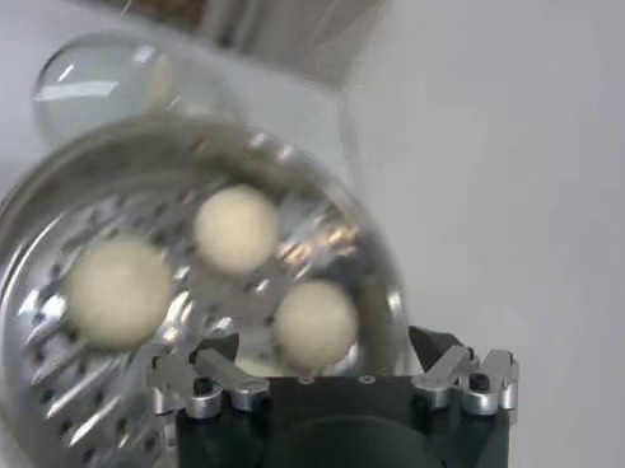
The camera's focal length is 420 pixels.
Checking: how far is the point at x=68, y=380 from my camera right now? About 27.1 centimetres.
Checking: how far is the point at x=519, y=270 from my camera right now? About 46.1 centimetres.
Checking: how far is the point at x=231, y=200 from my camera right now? About 34.8 centimetres.
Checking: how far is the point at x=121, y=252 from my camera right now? About 28.2 centimetres.
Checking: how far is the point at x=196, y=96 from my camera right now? About 65.8 centimetres.
